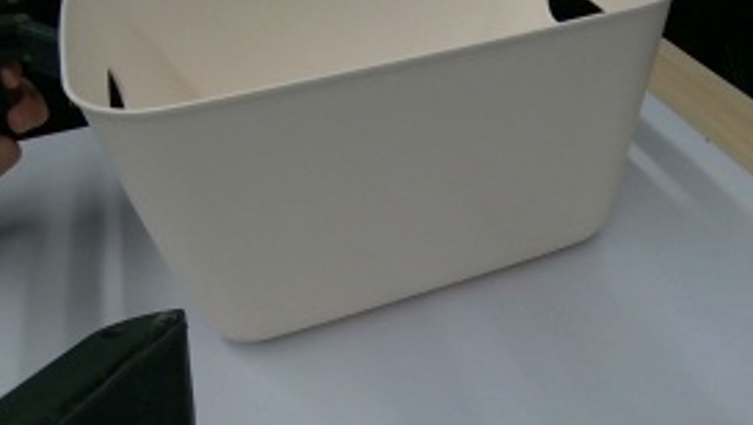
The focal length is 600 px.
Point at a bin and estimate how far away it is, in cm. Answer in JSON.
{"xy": [362, 111], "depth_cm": 22.8}
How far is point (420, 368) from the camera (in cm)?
30.4
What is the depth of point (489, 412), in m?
0.28
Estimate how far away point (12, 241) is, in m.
0.39
